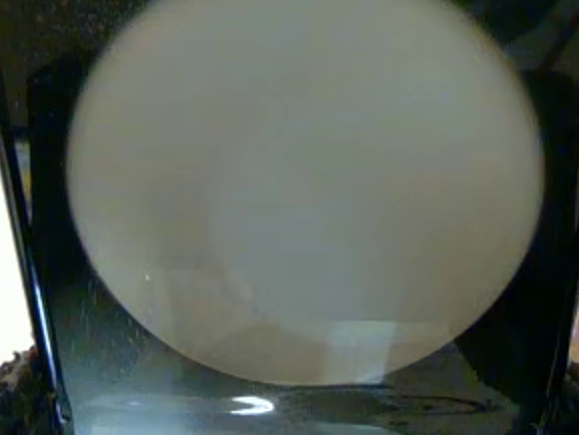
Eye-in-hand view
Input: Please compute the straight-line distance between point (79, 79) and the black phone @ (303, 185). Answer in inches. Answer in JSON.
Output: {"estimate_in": 1.1}
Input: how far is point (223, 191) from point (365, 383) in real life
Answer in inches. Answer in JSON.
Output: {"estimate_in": 1.3}
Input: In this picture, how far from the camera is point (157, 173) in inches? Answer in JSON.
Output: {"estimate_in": 3.1}
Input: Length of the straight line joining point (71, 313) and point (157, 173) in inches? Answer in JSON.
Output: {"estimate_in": 0.9}
